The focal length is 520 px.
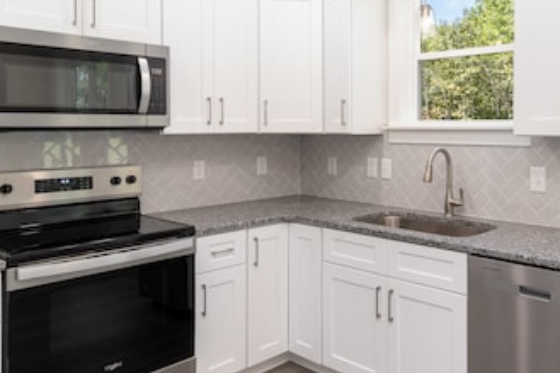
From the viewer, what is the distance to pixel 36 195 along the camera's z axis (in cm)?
289

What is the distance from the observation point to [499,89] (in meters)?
2.86

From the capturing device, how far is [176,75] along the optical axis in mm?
3012

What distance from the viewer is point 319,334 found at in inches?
121

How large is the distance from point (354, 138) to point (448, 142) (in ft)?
2.58

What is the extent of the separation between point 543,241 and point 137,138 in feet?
7.62

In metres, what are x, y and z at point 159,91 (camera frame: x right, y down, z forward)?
(-0.61, -0.51, 2.85)

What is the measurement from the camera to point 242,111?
10.8ft

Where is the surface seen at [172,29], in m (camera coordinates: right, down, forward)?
(-0.57, -0.87, 2.97)

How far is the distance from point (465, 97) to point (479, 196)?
0.64 metres

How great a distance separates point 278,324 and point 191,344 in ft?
1.97

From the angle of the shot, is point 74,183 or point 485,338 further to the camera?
point 74,183

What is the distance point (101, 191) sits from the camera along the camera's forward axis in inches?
122

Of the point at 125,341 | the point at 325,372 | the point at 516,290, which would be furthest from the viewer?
the point at 325,372

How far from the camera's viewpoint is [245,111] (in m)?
3.30

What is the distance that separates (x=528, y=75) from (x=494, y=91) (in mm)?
629

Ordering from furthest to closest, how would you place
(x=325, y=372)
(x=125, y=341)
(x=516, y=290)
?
(x=325, y=372)
(x=125, y=341)
(x=516, y=290)

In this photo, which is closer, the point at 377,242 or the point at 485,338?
the point at 485,338

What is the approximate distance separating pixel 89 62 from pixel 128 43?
0.68ft

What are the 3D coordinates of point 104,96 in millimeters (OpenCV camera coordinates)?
(-830, -451, 2719)

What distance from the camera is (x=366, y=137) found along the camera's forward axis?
3502mm

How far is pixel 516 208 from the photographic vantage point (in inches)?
105
